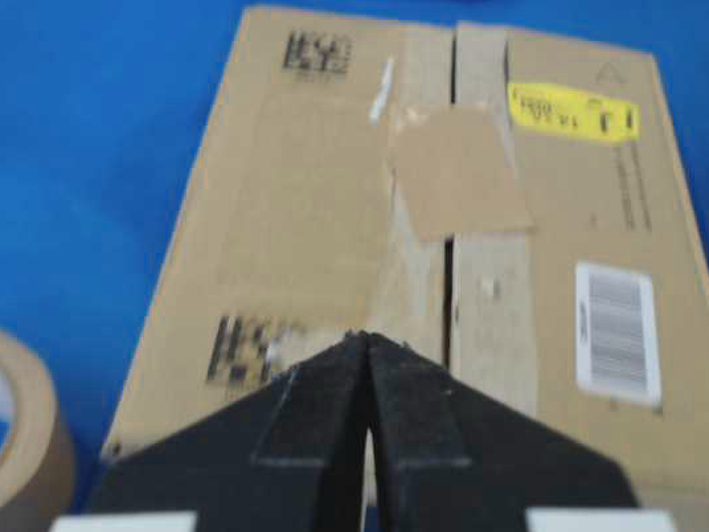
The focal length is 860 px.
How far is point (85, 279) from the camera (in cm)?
43.6
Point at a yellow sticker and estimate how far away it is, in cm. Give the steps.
Location: (557, 110)
Opposite edges: (509, 100), (637, 126)
Apparent span = √((637 - 509)² + (126 - 100)²) = 131 px
Actual span ≈ 6.0 cm
Distance from the camera = focal length · actual span / apparent span = 860 · 6.0 / 131 = 39.4 cm
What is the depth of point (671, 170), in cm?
37.6
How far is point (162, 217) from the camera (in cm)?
47.0
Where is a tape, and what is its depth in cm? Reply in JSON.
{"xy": [4, 511], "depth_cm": 28.7}
